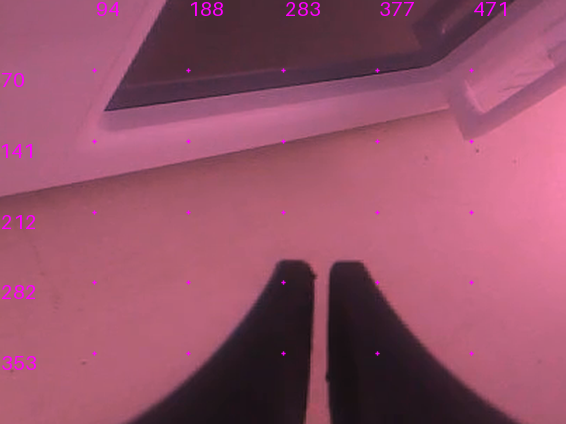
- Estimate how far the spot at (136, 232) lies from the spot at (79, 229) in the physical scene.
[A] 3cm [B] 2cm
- [A]
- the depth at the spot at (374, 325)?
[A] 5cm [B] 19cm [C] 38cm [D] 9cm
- [D]
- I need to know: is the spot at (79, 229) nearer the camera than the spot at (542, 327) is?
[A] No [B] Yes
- [B]
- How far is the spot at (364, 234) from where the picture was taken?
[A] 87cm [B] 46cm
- [B]
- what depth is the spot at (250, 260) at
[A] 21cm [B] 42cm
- [B]
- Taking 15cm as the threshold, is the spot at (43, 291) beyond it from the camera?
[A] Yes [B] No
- [A]
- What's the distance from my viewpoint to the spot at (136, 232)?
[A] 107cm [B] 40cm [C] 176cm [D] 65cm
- [B]
